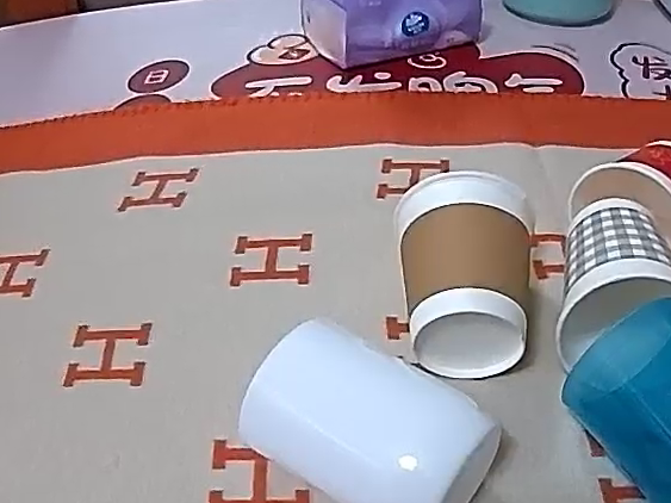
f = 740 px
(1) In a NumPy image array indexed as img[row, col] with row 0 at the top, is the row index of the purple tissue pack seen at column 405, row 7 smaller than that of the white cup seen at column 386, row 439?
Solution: yes
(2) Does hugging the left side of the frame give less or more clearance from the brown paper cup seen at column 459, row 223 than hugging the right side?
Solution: more
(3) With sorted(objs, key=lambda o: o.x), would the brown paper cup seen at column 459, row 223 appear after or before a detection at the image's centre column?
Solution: after
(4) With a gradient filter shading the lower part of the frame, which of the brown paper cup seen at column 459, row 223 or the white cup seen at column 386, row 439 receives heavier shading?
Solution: the white cup
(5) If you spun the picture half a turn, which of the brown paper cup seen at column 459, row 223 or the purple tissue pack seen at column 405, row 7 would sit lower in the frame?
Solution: the purple tissue pack
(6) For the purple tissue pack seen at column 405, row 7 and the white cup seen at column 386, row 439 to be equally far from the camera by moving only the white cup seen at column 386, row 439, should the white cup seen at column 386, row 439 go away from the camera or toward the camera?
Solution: away from the camera
